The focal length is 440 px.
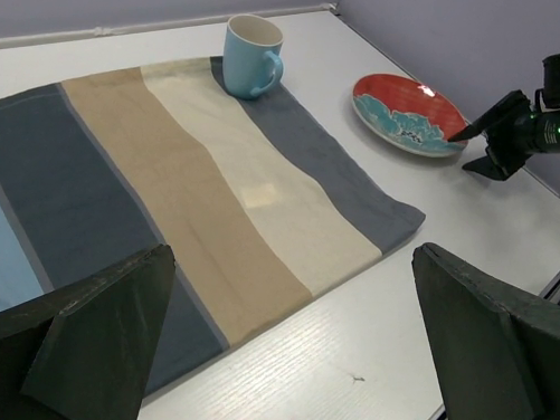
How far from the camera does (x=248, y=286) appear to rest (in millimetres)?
463

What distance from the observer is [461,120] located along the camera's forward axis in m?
0.749

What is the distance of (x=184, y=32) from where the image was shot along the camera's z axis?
29.65 inches

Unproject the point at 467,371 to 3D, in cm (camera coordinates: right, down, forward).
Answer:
(4.4, 3.8, 10.0)

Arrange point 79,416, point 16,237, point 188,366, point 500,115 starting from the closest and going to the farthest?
point 79,416 < point 188,366 < point 16,237 < point 500,115

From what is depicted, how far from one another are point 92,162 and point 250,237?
0.200 meters

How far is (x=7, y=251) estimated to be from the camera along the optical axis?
424mm

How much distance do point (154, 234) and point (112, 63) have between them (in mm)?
323

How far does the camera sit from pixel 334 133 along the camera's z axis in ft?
2.212

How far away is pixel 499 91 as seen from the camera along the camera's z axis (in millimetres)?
789

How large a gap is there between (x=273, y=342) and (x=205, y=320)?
0.231 ft

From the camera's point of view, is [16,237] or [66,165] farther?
[66,165]

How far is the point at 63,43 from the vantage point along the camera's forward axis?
656mm

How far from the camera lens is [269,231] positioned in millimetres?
517

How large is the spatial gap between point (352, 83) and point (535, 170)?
1.268 feet

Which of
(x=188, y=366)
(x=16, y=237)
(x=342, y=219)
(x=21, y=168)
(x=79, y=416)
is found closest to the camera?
(x=79, y=416)

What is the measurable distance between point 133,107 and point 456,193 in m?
0.481

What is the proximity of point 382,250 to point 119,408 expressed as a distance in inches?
17.91

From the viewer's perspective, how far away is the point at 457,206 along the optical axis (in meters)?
0.635

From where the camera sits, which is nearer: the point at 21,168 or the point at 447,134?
the point at 21,168

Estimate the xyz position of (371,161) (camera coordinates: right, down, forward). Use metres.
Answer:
(0.139, -0.074, 0.652)

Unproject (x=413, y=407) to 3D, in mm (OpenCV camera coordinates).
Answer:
(132, 196, 427)

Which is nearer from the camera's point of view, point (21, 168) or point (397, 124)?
point (21, 168)
